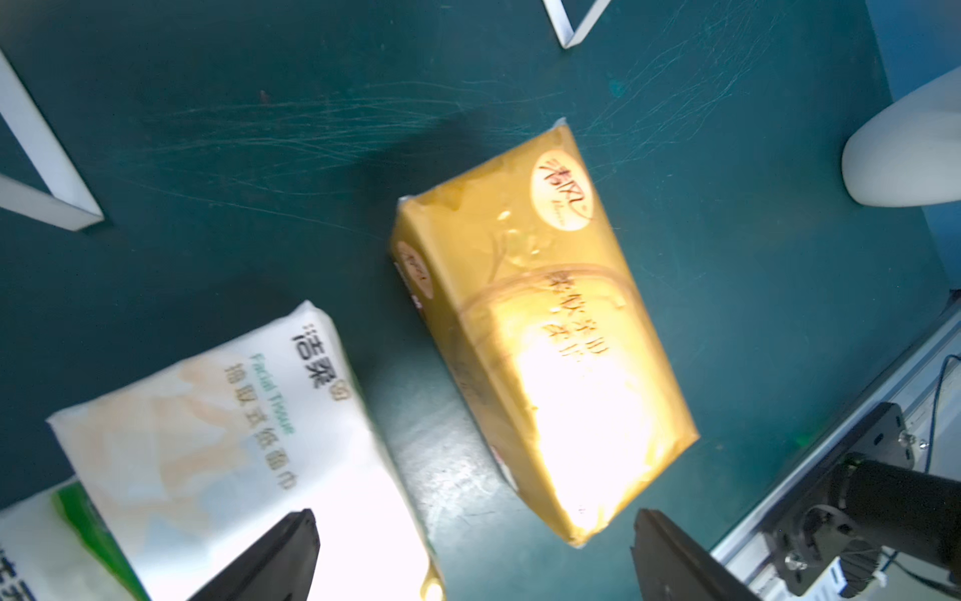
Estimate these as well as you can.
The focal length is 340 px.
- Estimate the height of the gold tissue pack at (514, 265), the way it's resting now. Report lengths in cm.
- 6.9 centimeters
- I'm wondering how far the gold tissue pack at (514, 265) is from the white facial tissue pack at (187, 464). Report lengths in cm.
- 13.5 centimeters
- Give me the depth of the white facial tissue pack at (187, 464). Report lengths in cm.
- 11.6 centimeters
